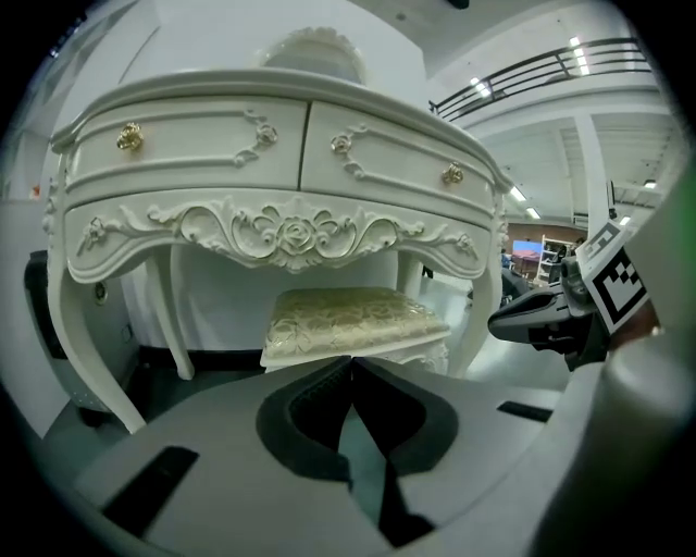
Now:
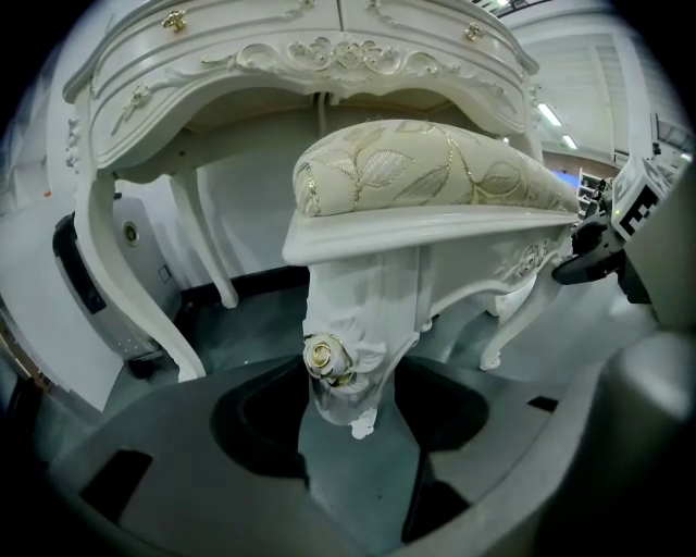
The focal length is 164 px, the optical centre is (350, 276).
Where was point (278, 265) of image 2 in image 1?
[239, 349]
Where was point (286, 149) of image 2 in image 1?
hidden
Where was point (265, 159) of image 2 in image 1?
hidden
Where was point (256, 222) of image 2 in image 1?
[221, 305]
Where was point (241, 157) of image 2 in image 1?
hidden
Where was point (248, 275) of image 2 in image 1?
[207, 351]
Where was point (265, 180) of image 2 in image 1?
[236, 269]
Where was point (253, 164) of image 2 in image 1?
hidden
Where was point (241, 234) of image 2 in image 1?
[206, 313]
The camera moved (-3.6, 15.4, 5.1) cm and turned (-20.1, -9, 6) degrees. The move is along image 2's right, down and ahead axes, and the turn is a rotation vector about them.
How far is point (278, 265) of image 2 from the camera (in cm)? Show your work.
Same point in image 1: (239, 349)
Lens distortion: too large to triangulate
Depth by eye: about 64.9 cm
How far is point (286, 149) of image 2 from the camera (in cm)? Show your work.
Same point in image 1: hidden, so can't triangulate
Depth by eye: about 42.6 cm
